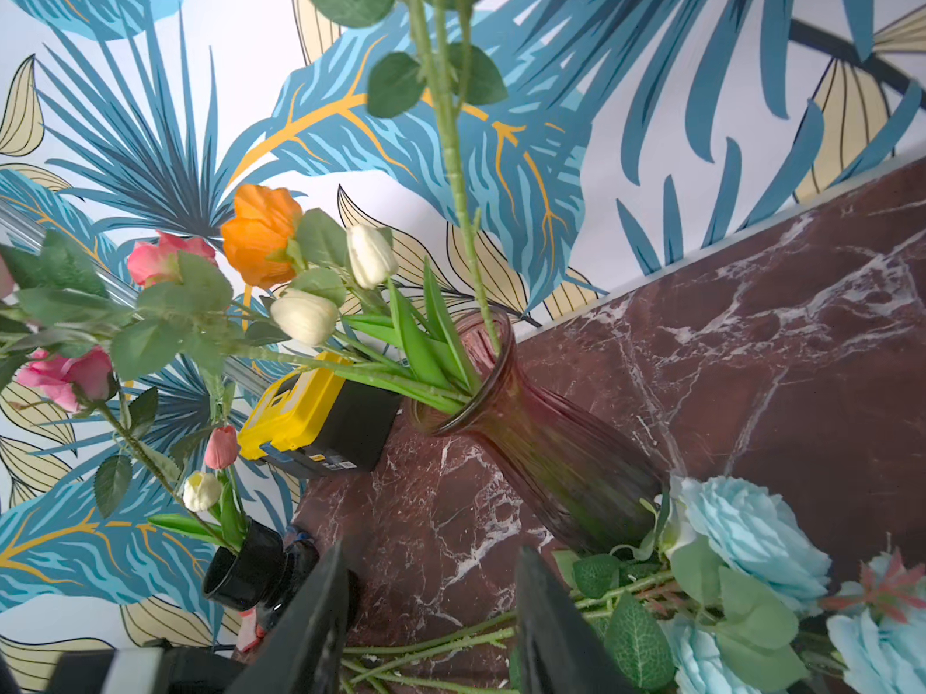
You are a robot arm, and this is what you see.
The gripper's remaining advance to be level with the blooms at (749,533) is 81 millimeters.
Distance from the fingertips to the vase at (555,454): 205 millimeters.
Horizontally, the blooms at (749,533) are offset from the gripper to the right.
